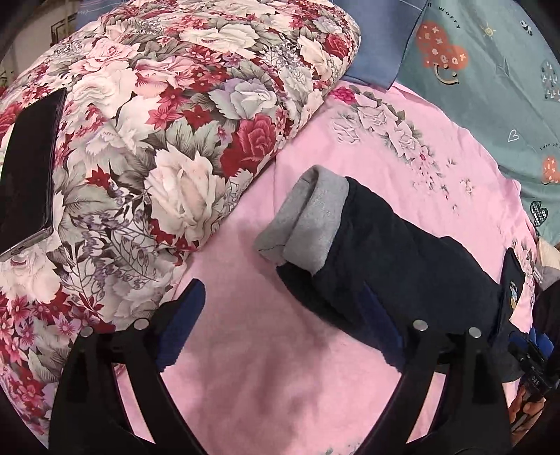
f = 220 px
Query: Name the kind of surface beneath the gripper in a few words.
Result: A bed with a pink sheet
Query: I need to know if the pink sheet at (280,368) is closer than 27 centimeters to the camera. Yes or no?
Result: yes
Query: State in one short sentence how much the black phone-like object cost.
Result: The photo doesn't show what it cost, so I can't tell.
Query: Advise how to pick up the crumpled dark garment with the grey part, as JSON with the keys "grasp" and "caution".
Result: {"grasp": "pinch a raised fold of the fabric between the fingers", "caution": "avoid catching the sheet underneath"}
